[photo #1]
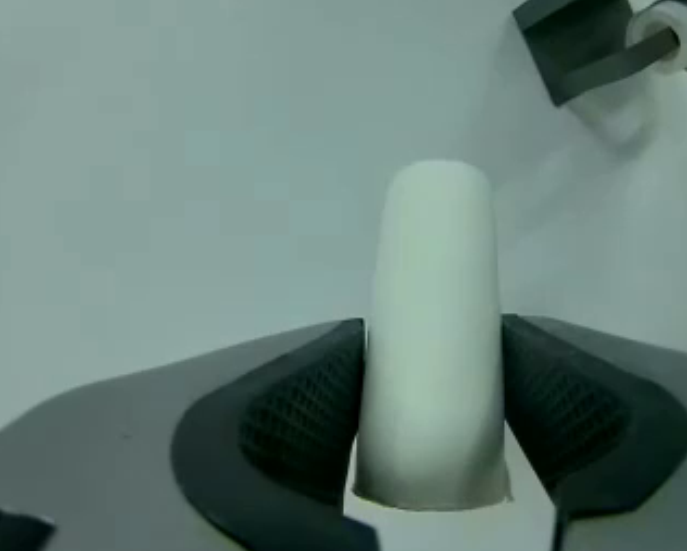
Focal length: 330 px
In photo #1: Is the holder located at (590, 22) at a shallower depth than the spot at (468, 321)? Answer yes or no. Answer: No
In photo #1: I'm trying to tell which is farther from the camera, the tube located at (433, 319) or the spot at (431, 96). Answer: The spot at (431, 96)
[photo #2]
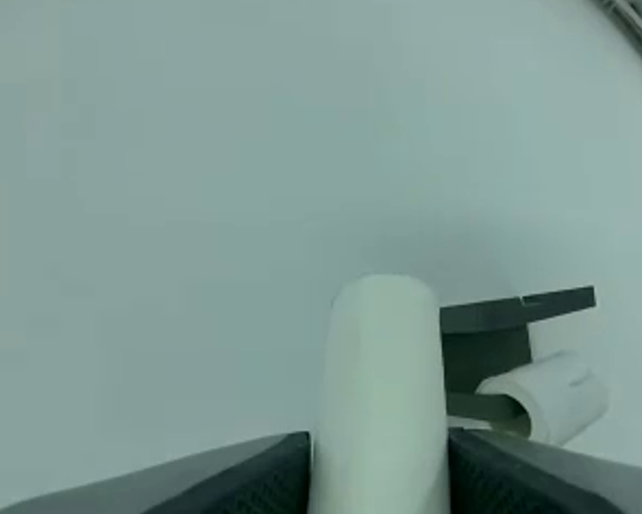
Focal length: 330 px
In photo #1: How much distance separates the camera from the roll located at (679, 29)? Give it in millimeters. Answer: Around 112 millimeters
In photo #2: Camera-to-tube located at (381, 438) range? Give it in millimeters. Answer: Around 83 millimeters
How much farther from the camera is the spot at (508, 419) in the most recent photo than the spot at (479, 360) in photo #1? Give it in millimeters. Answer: 109 millimeters
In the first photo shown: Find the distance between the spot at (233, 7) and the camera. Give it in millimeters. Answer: Around 202 millimeters
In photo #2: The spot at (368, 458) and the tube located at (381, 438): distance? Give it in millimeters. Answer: Around 7 millimeters
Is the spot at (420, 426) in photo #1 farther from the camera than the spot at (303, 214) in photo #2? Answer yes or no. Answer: No
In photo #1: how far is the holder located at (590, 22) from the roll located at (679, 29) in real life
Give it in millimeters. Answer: Around 105 millimeters
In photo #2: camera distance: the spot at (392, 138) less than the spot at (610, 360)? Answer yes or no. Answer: Yes
